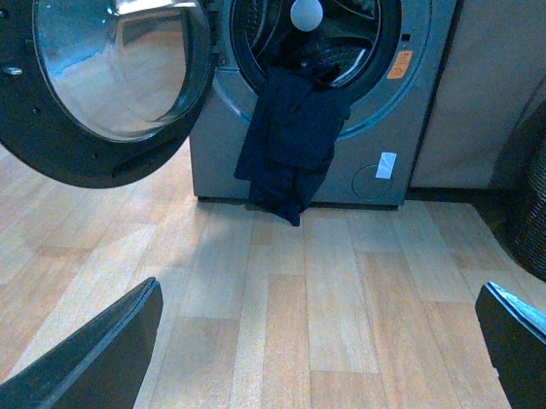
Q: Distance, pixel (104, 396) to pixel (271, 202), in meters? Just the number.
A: 1.042
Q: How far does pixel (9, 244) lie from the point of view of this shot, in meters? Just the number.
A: 0.979
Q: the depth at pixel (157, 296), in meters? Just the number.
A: 0.098
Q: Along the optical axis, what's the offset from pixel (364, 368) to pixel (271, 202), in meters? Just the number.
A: 0.405
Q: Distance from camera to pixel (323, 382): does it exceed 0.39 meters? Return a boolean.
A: true
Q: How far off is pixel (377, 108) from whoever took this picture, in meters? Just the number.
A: 0.977
